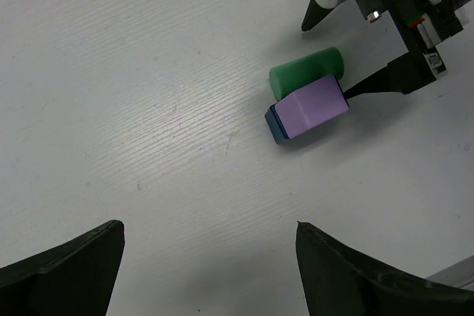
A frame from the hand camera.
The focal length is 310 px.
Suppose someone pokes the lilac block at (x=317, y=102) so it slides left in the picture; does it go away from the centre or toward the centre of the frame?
toward the centre

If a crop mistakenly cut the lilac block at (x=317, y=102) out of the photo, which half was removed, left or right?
right

